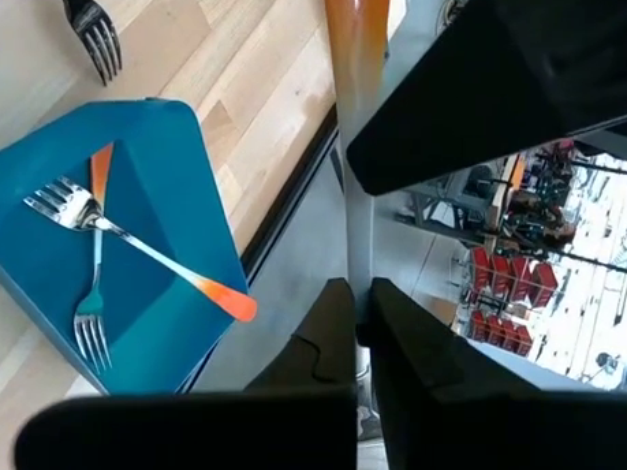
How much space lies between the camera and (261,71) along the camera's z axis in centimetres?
40.2

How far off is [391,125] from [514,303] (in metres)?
4.351

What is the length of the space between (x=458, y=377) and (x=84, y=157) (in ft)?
0.667

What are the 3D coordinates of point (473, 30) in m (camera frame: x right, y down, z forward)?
(0.028, -0.036, 0.078)

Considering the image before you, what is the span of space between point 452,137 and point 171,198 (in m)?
0.275

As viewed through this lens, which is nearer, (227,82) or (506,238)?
(227,82)

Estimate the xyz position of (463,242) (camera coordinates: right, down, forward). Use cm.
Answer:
(127.0, 6.3, 378.3)

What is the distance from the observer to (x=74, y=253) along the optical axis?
0.949 feet

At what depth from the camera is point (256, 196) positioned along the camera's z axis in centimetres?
45.4

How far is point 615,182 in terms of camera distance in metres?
3.626

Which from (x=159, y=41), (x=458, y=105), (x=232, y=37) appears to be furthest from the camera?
(x=232, y=37)

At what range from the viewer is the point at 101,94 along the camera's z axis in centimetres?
27.4

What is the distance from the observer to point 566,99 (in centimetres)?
7.4

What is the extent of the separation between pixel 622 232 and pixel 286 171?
3993 millimetres

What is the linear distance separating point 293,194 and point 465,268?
4.233 m

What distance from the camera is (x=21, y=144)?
0.767ft

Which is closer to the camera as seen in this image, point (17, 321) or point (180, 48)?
point (17, 321)

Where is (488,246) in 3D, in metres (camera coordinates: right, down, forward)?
(1.366, 0.090, 3.495)

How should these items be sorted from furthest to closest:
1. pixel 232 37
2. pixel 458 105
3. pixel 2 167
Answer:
pixel 232 37
pixel 2 167
pixel 458 105

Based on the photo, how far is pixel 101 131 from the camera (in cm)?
22.3

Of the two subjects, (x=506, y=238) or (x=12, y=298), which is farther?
(x=506, y=238)

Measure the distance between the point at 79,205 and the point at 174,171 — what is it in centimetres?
6.3

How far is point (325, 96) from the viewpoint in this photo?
1.703 feet
